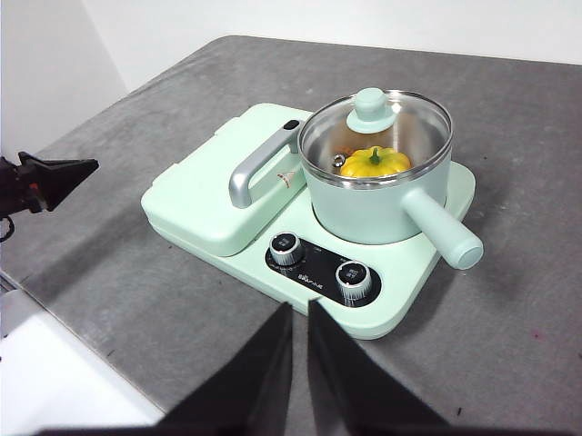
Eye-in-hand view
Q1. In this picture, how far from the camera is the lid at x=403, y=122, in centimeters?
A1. 44.3 cm

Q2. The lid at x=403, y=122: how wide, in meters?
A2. 0.095 m

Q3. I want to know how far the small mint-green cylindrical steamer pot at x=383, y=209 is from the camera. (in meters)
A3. 0.396 m

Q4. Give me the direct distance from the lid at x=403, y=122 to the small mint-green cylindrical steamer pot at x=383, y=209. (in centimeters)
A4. 11.0 cm

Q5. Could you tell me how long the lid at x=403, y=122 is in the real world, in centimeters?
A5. 15.1 cm

